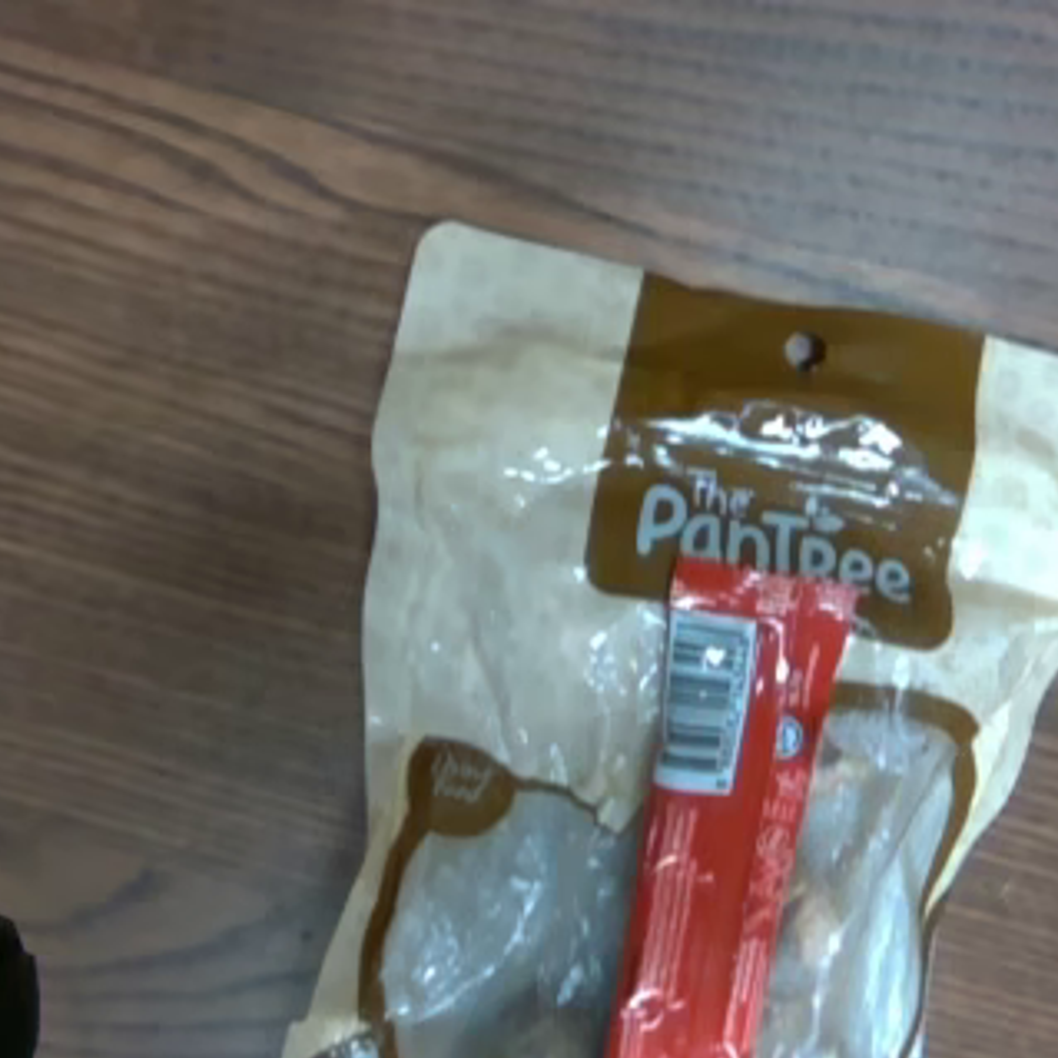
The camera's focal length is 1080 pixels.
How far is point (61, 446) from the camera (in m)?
0.22
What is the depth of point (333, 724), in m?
0.23
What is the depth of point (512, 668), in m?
0.21
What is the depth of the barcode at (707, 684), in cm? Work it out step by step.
Physical size ≈ 3.2 cm
Edges: (696, 789), (715, 614)
Size in pixels = √((715 − 696)² + (789 − 614)²) = 176 px
Distance = focal length × physical size ÷ size in pixels = 1080 × 3.2 ÷ 176 = 19.6 cm
